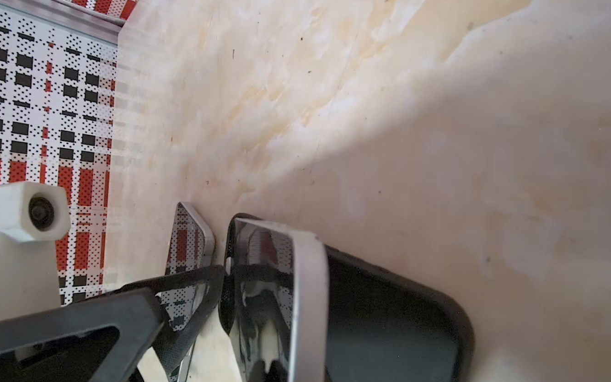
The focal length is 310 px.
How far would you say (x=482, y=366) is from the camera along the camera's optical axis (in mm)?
100

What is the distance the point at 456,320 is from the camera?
101mm

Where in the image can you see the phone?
(304, 308)

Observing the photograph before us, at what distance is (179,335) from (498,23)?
234mm

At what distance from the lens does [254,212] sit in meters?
0.195

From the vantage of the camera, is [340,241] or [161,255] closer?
[340,241]

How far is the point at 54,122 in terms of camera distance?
0.533m

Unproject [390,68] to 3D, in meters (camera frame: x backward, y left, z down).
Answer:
(-0.133, -0.034, -0.047)

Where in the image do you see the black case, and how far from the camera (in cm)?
(397, 341), 10.9 cm

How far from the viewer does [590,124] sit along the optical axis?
0.088m

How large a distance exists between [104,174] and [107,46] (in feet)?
0.784

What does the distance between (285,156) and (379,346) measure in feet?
0.340

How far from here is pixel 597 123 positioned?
0.288 ft

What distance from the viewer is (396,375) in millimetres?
108

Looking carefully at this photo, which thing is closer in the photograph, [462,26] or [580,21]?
[580,21]

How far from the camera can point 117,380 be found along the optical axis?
4.18 inches

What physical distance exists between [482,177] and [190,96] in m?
0.256

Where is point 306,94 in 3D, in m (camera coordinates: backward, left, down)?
(-0.169, 0.000, -0.048)

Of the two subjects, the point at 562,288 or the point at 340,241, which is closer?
the point at 562,288
